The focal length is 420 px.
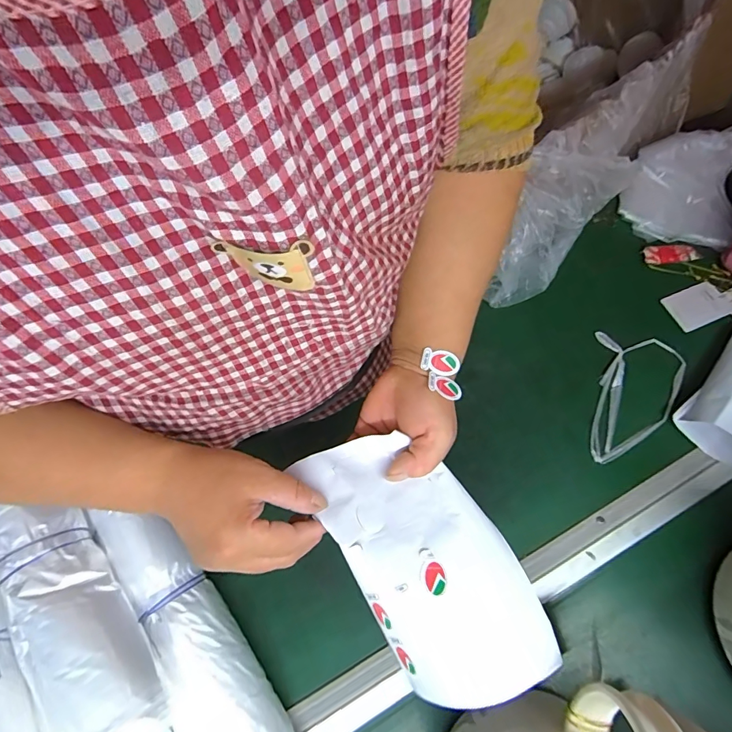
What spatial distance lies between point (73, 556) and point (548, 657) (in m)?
0.390

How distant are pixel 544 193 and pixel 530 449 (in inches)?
11.29

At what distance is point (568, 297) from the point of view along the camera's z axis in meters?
0.536

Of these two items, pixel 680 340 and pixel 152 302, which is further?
pixel 680 340

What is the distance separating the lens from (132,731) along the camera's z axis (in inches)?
11.78

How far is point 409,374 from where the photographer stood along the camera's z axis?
330 mm

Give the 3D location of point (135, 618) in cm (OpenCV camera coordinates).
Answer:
(-19.7, 21.6, 35.7)

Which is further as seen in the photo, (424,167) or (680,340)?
(680,340)

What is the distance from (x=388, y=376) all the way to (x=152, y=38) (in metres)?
0.260

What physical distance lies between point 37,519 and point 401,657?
0.335 meters

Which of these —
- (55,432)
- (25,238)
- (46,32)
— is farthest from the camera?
(55,432)

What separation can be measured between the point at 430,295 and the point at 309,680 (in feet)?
1.217

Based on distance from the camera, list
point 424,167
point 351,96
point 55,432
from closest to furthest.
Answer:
point 351,96, point 424,167, point 55,432

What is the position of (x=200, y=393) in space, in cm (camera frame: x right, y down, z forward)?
(-11.8, 2.0, 29.6)

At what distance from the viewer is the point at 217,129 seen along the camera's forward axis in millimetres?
139

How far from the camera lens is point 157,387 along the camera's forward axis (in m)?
0.250

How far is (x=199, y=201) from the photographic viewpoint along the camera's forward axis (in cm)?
16.8

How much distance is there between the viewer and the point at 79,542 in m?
0.381

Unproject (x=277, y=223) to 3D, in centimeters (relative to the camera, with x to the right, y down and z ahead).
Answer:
(-3.7, -5.9, 17.3)

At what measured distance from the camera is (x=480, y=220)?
0.323 m

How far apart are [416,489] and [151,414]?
0.206 m

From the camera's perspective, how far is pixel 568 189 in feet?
1.542

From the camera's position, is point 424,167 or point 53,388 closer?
point 53,388
